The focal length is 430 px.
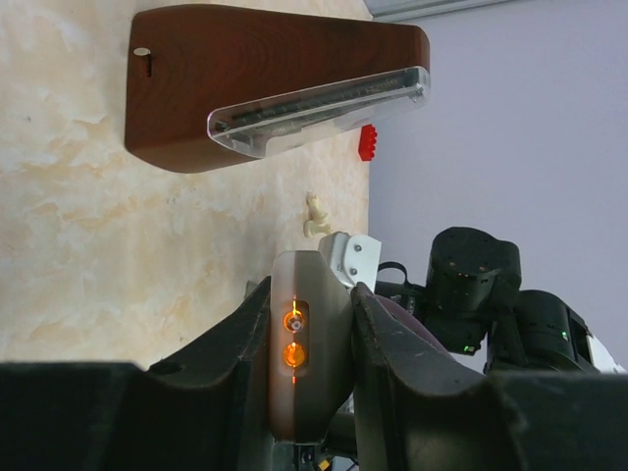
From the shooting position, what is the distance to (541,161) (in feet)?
2.591

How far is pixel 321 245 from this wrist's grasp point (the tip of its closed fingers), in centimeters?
19.6

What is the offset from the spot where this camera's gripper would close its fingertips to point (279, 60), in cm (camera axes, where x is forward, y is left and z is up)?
(11.3, 2.2, 12.8)

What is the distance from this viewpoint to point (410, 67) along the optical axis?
0.245m

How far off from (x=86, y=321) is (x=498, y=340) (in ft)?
1.043

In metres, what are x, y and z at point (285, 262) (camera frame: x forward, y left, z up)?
(0.111, 0.008, -0.007)

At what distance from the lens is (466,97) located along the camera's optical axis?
844 mm

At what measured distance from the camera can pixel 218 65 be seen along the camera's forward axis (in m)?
0.273

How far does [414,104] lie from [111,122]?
0.662 ft

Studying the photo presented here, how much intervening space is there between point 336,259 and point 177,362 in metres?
0.253

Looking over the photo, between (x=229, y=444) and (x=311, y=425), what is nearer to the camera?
(x=229, y=444)

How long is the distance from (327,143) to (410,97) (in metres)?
0.394

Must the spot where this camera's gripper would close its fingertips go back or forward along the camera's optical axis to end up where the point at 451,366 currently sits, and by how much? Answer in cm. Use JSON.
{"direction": "back", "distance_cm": 7.3}

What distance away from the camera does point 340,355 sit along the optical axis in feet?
0.359

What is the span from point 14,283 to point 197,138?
0.135 meters

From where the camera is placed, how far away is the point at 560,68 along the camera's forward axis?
0.781 meters

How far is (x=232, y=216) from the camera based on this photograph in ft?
1.371

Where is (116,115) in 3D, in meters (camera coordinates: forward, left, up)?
(0.288, 0.135, 0.082)

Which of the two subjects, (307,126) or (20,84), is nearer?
(20,84)

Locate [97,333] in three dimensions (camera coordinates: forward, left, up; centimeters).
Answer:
(27.7, 14.2, -6.4)

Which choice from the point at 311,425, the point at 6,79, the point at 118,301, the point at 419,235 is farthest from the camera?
the point at 419,235

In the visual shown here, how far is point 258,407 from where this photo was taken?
0.086 metres

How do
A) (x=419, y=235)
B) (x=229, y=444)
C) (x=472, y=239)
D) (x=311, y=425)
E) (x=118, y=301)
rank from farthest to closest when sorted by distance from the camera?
1. (x=419, y=235)
2. (x=472, y=239)
3. (x=118, y=301)
4. (x=311, y=425)
5. (x=229, y=444)

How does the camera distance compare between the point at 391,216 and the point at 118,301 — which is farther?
the point at 391,216

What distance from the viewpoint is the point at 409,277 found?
0.876 metres

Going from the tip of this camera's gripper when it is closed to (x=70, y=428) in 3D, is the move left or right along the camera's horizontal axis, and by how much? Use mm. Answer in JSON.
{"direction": "left", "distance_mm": 18}

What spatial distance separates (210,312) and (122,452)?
366 millimetres
